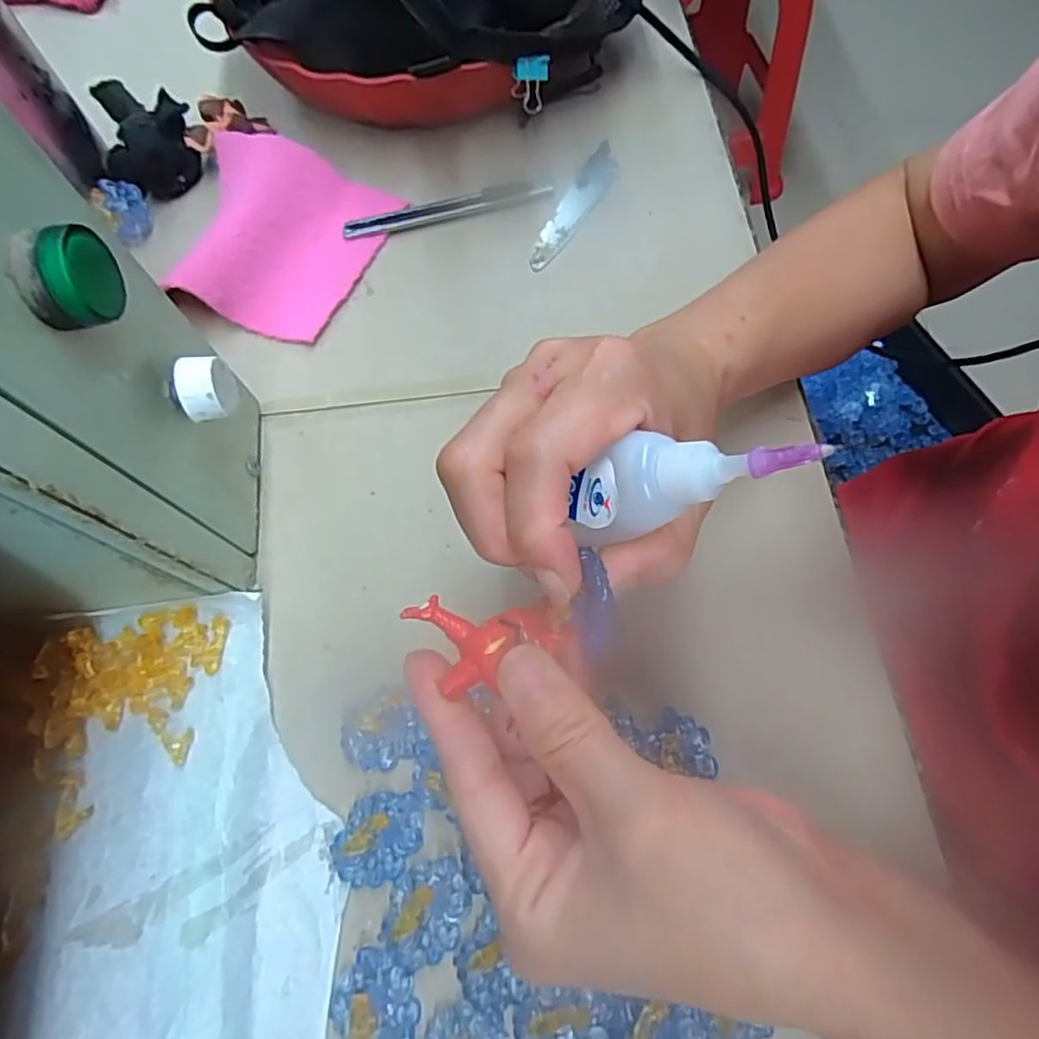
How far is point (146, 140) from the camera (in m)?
0.378
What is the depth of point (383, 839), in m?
0.258
